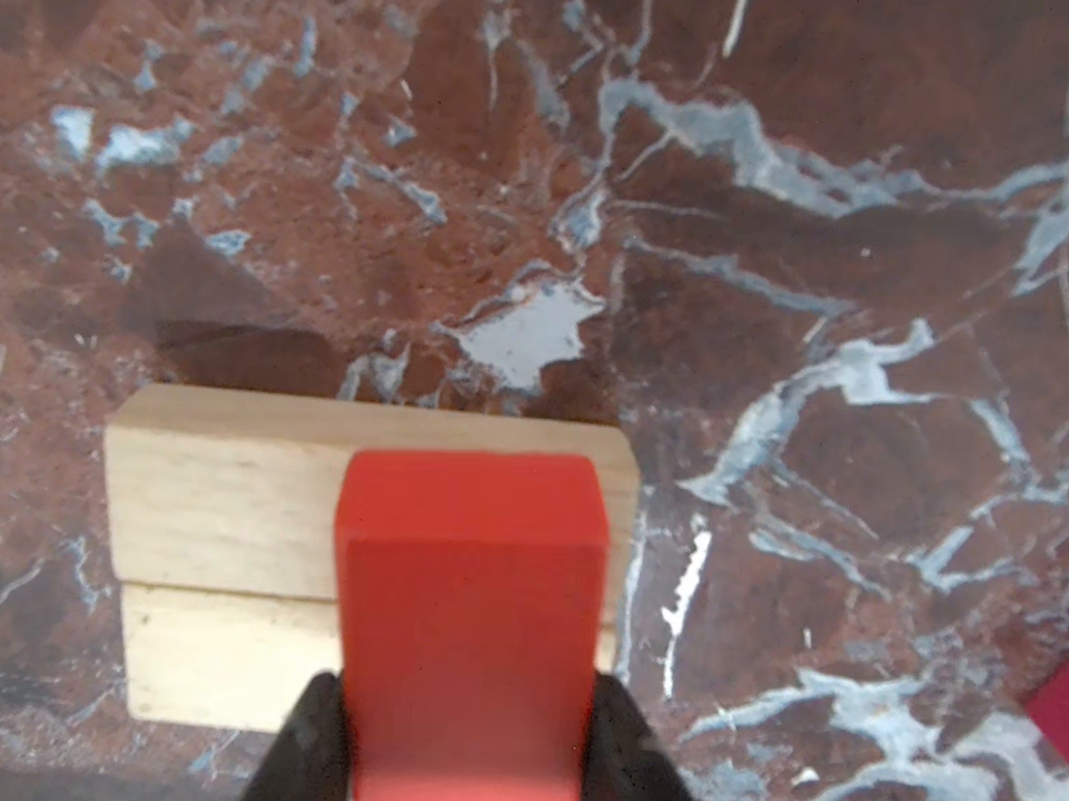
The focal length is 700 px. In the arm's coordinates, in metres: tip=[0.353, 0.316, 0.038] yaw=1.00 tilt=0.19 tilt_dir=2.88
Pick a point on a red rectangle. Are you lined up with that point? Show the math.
Red rectangle: at (466, 542)
Going straight down, the gripper lands at: (446, 708)
Offset right in the image ≈ 0.003 m
Offset up in the image ≈ 0.032 m
Image right, in the arm's axes = (cos(yaw), sin(yaw)) = (cos(1.00), sin(1.00)) = (0.540, 0.841)
Image up, in the arm's axes = (-sin(yaw), cos(yaw)) = (-0.841, 0.540)
Move = offset right · image right + offset up · image up = 0.003 · (0.540, 0.841) + 0.032 · (-0.841, 0.540) = (-0.025, 0.020) m
Target = tip + move = (0.353, 0.316) + (-0.025, 0.020) = (0.328, 0.336) m
Length of the move = √((-0.025)² + 0.020²) = 0.032 m
Lined up (within 0.02 m)? 0.032 ≥ 0.02, so no
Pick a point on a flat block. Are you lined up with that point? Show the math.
Flat block: at (466, 650)
Going straight down, the gripper lands at: (446, 708)
Offset right in the image ≈ 0.003 m
Offset up in the image ≈ 0.017 m
Image right, in the arm's axes = (cos(yaw), sin(yaw)) = (cos(1.00), sin(1.00)) = (0.540, 0.841)
Image up, in the arm's axes = (-sin(yaw), cos(yaw)) = (-0.841, 0.540)
Move = offset right · image right + offset up · image up = 0.003 · (0.540, 0.841) + 0.017 · (-0.841, 0.540) = (-0.013, 0.012) m
Target = tip + move = (0.353, 0.316) + (-0.013, 0.012) = (0.340, 0.328) m
Length of the move = √((-0.013)² + 0.012²) = 0.018 m
Lined up (within 0.02 m)? 0.018 < 0.02, so yes
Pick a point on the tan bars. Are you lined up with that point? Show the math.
Tan bars: at (228, 531)
Going straight down, the gripper lands at: (446, 708)
Offset right in the image ≈ -0.032 m
Offset up in the image ≈ 0.018 m
Image right, in the arm's axes = (cos(yaw), sin(yaw)) = (cos(1.00), sin(1.00)) = (0.540, 0.841)
Image up, in the arm's axes = (-sin(yaw), cos(yaw)) = (-0.841, 0.540)
Move = offset right · image right + offset up · image up = -0.032 · (0.540, 0.841) + 0.018 · (-0.841, 0.540) = (-0.032, -0.017) m
Target = tip + move = (0.353, 0.316) + (-0.032, -0.017) = (0.321, 0.299) m
Length of the move = √((-0.032)² + (-0.017)²) = 0.036 m
Lined up (within 0.02 m)? 0.036 ≥ 0.02, so no
